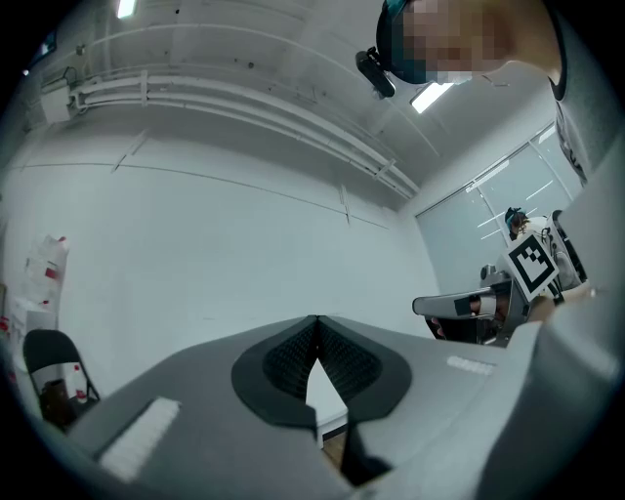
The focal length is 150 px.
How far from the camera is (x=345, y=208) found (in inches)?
66.72

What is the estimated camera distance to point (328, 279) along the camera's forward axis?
3.960 feet

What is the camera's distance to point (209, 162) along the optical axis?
3.437 ft

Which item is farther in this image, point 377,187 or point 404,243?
point 377,187

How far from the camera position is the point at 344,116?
1.52 metres

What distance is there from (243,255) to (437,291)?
2.41 m

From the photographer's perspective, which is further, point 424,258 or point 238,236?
point 424,258

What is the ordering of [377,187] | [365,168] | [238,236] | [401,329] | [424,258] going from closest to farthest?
[238,236] → [401,329] → [365,168] → [424,258] → [377,187]

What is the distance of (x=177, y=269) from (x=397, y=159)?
3.06 metres

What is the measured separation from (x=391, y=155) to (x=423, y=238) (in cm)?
143.3

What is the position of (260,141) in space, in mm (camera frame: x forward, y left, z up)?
(1472, 639, 1280)

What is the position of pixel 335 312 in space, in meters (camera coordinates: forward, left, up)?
(1.122, -0.172, -0.513)

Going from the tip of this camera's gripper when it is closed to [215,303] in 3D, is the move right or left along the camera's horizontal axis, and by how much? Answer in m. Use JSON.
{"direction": "left", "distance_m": 0.595}

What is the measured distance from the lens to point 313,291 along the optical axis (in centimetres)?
110.5

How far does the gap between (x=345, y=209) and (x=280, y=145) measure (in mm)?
1143

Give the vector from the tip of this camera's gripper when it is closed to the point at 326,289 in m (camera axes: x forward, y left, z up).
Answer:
(1.053, -0.095, -0.281)

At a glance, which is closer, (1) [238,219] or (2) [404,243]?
(1) [238,219]

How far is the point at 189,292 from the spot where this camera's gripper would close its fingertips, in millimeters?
965

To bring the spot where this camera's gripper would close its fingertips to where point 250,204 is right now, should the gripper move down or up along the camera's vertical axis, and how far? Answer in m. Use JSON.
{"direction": "up", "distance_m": 0.407}

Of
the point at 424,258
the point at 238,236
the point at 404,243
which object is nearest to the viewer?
the point at 238,236

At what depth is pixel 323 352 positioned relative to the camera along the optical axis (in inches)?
3.90

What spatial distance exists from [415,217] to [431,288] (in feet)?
3.84

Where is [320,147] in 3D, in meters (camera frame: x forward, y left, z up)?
(1.400, -0.073, 1.077)

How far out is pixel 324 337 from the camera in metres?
0.10

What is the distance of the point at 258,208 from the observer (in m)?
1.14

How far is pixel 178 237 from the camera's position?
0.76 meters

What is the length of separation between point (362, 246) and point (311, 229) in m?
0.65
